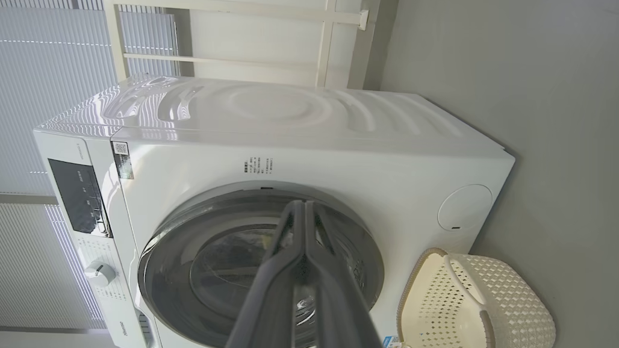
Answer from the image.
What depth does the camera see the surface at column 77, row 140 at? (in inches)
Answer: 16.1 inches
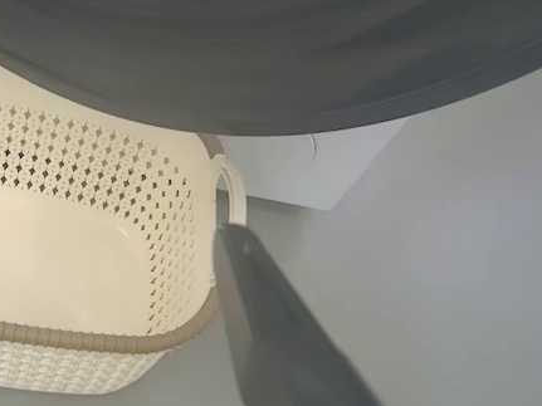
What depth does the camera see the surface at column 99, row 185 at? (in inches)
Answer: 20.1 inches
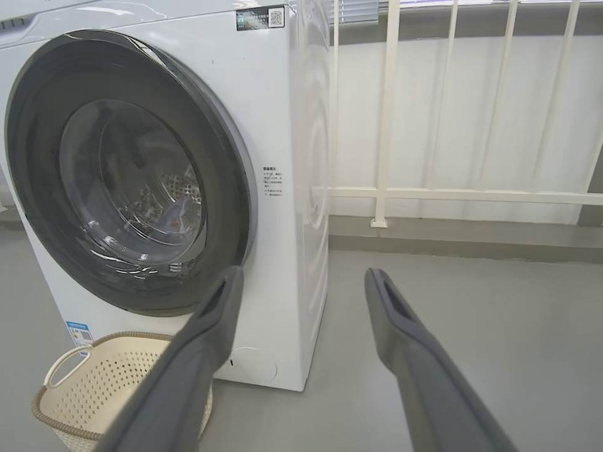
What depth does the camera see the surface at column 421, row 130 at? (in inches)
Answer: 45.2 inches
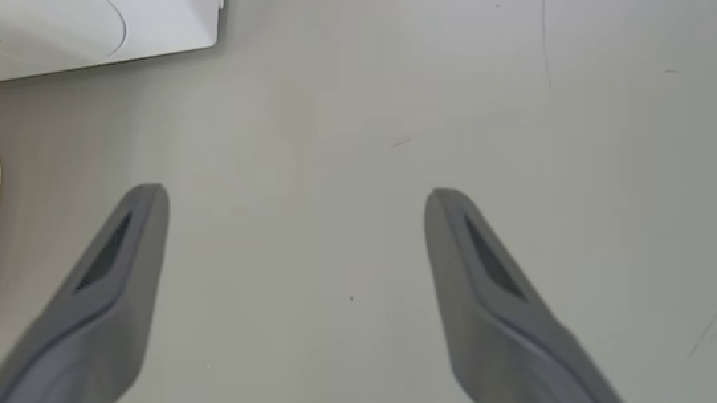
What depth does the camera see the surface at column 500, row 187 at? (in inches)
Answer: 15.6 inches
